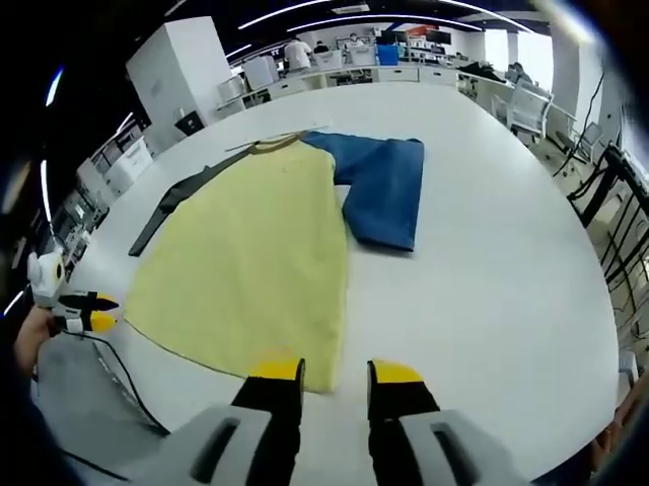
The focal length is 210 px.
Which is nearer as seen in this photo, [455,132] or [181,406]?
[181,406]

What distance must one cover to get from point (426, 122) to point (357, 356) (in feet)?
1.511

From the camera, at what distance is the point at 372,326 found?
156 mm

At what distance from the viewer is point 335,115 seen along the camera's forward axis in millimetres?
447

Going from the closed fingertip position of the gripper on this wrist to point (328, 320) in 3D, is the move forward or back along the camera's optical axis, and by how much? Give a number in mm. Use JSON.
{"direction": "forward", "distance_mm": 36}

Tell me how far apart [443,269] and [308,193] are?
0.596 ft

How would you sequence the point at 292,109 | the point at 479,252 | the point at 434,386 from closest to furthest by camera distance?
the point at 434,386
the point at 479,252
the point at 292,109

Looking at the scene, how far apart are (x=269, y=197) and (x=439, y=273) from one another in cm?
23.2

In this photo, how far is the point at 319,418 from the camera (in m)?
0.122

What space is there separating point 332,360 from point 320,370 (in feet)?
0.036

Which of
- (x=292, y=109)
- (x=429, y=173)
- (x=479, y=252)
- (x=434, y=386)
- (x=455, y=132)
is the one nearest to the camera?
(x=434, y=386)

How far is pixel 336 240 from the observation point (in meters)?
0.207

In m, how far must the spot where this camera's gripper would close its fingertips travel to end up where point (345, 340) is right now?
0.026

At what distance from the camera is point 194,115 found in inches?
67.59

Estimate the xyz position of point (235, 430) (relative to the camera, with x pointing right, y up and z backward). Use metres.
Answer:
(-0.029, -0.051, -0.044)

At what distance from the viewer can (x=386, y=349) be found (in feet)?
0.471

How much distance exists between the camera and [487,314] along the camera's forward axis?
138mm

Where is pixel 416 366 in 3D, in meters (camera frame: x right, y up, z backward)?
(0.059, -0.075, -0.132)

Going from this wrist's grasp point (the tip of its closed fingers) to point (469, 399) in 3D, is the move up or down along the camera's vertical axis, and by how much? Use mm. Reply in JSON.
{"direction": "down", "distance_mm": 44}

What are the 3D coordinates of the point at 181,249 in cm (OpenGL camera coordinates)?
(-23.1, 1.7, -26.3)

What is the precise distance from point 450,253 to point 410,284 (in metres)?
0.052

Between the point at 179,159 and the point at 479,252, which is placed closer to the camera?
the point at 479,252

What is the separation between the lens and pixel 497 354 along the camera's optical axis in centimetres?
11.7

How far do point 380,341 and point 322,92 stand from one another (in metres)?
0.941

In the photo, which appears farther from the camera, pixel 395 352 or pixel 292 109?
pixel 292 109

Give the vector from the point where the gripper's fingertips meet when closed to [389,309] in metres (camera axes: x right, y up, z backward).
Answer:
(0.033, 0.017, -0.033)

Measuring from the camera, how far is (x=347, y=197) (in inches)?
9.12
